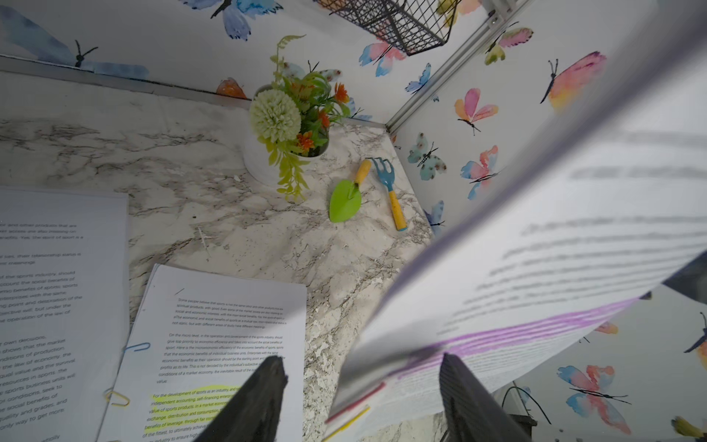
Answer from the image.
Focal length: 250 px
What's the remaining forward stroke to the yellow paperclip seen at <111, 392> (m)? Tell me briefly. 0.090 m.
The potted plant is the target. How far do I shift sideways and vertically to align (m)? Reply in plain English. Needs 0.082 m left and 0.069 m up to point at the potted plant.
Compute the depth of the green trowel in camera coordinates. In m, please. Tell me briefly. Roughly 0.531 m from the viewpoint.
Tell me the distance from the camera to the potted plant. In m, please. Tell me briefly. It's roughly 0.333 m from the lens.
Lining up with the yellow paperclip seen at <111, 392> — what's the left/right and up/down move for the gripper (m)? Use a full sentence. Move 0.249 m left and 0.166 m down to align with the yellow paperclip seen at <111, 392>.
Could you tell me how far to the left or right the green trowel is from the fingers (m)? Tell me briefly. About 0.025 m left, I think.
